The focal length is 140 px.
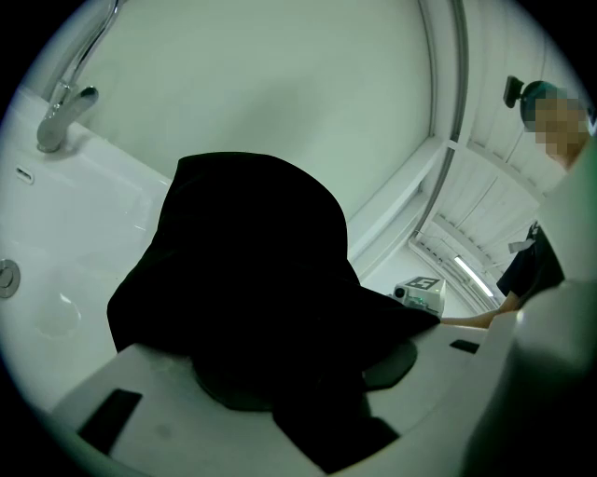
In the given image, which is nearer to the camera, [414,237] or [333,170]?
[333,170]

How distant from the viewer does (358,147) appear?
630 millimetres

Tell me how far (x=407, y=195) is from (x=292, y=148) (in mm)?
1087

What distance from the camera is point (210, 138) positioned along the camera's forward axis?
0.30m

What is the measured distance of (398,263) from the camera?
9.449 ft

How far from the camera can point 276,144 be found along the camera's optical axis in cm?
42.7

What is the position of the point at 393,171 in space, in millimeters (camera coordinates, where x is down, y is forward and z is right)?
(-542, 970, 764)

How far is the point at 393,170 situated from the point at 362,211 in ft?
1.45

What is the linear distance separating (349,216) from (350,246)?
8.94 inches

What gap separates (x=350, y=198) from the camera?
2.915ft

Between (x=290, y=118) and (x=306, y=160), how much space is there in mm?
177

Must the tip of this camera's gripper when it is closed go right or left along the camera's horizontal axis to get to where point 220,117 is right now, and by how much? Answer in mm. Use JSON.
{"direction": "left", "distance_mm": 223}

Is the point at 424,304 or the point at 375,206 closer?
the point at 424,304

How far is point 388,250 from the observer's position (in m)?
2.35

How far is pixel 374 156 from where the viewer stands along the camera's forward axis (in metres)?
0.73

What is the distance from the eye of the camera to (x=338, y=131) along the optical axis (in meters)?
0.51

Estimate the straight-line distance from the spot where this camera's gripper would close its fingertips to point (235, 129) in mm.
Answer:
469

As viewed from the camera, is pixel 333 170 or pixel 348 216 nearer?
pixel 333 170

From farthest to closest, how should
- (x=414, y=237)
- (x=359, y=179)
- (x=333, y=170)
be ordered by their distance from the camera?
(x=414, y=237) > (x=359, y=179) > (x=333, y=170)

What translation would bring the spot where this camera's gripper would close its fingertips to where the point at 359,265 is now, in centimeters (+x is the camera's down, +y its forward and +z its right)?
(32.0, 170.7, 80.5)

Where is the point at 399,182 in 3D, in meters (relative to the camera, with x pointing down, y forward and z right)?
(-0.455, 0.963, 0.811)

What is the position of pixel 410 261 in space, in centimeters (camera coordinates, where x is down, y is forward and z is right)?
(59.5, 299.0, 279.2)

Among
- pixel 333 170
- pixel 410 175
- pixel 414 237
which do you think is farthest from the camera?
pixel 414 237

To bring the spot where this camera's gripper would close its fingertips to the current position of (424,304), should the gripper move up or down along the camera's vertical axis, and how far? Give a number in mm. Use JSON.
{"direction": "down", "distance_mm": 54}

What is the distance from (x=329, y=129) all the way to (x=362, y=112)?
217 mm

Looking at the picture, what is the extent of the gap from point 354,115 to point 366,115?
0.281ft

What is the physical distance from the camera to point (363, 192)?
925 millimetres
